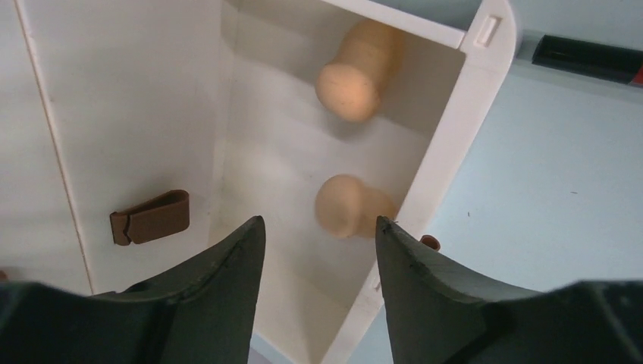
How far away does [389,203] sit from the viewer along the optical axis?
0.230 meters

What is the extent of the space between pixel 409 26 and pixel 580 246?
161mm

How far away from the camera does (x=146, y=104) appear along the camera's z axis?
5.54 inches

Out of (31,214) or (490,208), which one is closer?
(31,214)

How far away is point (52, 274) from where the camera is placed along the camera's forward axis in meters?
0.140

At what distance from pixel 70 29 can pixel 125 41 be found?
0.72 inches

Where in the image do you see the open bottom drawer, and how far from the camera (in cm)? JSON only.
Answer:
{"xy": [443, 152], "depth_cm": 12.4}

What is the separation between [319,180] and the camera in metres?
0.253

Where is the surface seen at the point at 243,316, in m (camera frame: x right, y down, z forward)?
(-0.026, 0.043, 0.106)

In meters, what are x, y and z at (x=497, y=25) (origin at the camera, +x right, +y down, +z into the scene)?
(0.054, -0.049, 0.100)

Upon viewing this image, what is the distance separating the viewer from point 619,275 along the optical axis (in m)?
0.177

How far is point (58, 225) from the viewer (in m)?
0.131

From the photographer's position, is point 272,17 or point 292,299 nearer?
point 272,17

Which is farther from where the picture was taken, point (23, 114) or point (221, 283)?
point (23, 114)

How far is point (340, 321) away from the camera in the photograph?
0.279 m

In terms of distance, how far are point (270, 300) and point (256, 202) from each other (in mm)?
86

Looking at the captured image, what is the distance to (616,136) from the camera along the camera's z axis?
15.4 centimetres

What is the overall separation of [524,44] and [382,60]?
0.070m
